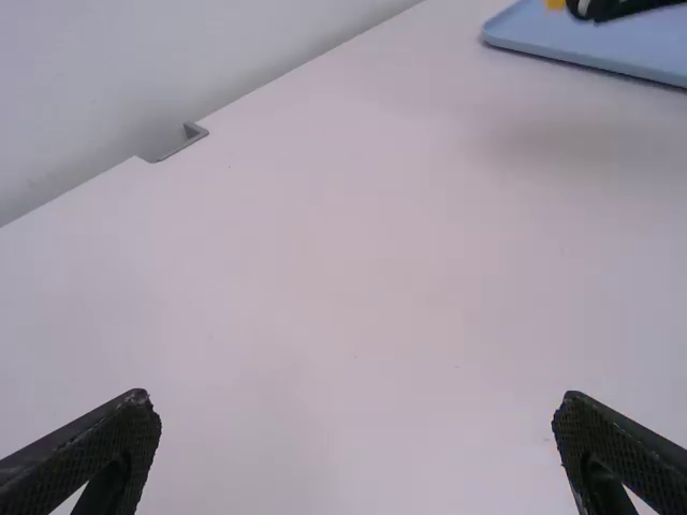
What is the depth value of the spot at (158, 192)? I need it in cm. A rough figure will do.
35 cm
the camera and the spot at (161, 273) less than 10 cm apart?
No
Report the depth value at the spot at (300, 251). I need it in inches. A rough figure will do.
12 in
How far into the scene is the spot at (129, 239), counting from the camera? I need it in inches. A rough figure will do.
12 in
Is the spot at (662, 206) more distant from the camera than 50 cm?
No
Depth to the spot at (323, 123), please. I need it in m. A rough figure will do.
0.41 m
